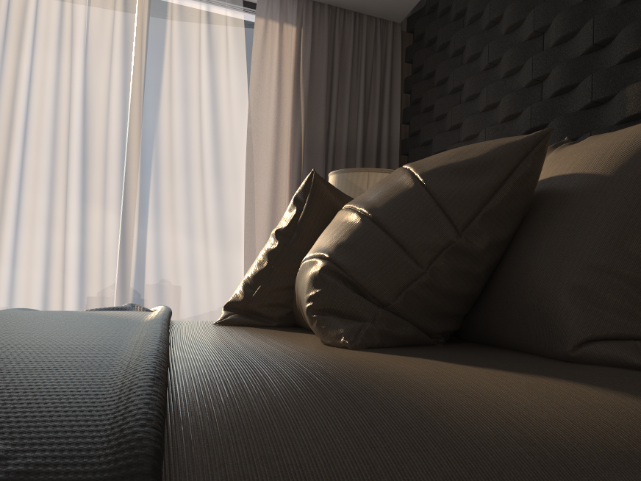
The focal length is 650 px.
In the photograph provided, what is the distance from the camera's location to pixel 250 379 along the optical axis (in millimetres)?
717

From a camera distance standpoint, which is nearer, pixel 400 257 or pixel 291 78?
pixel 400 257

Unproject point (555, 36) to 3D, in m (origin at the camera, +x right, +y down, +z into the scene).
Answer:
(0.89, -0.77, 2.38)

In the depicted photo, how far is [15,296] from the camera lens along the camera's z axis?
3.39 m

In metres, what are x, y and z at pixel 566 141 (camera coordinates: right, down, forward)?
(0.59, -0.24, 1.50)

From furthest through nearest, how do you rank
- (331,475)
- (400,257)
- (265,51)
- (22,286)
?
1. (265,51)
2. (22,286)
3. (400,257)
4. (331,475)

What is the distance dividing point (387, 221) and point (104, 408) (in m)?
0.71

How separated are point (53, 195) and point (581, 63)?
262cm

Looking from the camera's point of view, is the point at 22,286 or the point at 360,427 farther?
the point at 22,286

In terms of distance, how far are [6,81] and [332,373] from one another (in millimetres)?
3215

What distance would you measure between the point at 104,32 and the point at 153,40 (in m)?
0.27

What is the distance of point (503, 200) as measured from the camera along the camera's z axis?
1.12 m

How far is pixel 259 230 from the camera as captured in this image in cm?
385

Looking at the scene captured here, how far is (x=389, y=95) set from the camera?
13.7ft

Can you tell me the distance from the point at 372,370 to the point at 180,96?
10.7 feet

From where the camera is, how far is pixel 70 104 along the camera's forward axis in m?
3.58

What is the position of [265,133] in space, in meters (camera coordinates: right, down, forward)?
(-0.32, -0.63, 3.88)

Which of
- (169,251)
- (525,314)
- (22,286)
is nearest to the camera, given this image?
(525,314)

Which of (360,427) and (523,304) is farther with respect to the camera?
(523,304)

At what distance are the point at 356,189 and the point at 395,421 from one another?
7.06 feet

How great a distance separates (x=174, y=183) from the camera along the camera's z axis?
3729 mm

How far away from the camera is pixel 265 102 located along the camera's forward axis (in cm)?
389

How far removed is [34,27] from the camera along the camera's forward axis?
3.52 m
